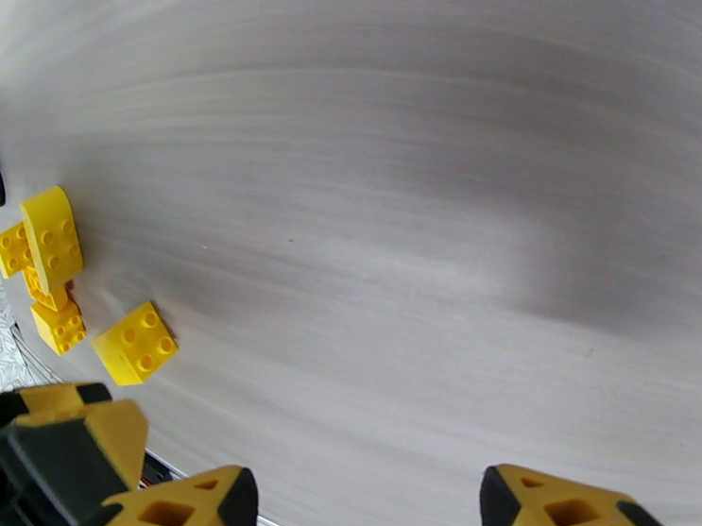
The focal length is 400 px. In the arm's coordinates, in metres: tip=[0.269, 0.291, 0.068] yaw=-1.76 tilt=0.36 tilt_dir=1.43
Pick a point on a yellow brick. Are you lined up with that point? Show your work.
Yellow brick: pixel (137, 346)
Where the gripper would land: (439, 359)
Gap right in the picture ~ -0.144 m
Gap up in the picture ~ -0.019 m, after correcting for the viewing angle (in raw pixels, the point is above the landing spot)
Picture right, in the arm's axes = (cos(yaw), sin(yaw)) = (cos(-1.76), sin(-1.76)) = (-0.188, -0.982)
Picture up, in the arm's axes = (-sin(yaw), cos(yaw)) = (0.982, -0.188)
Move = gap right * picture right + gap up * picture up = -0.144 * (-0.188, -0.982) + (-0.019) * (0.982, -0.188) = (0.008, 0.145) m
Target = tip + move = (0.269, 0.291) + (0.008, 0.145) = (0.277, 0.436) m
Length of the move = sqrt(0.008**2 + 0.145**2) = 0.145 m
Lined up (within 0.02 m)? 0.145 >= 0.02, so no
